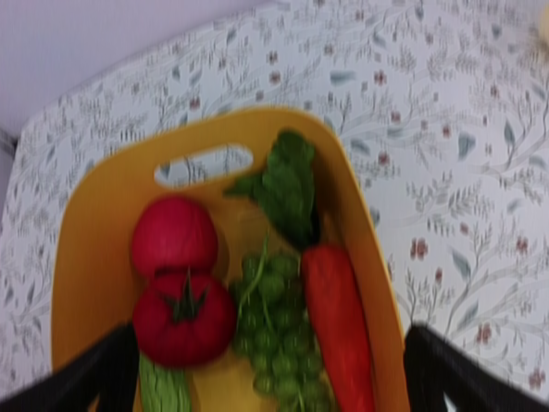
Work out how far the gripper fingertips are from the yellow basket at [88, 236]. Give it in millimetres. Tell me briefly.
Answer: About 191 mm from the yellow basket at [88, 236].
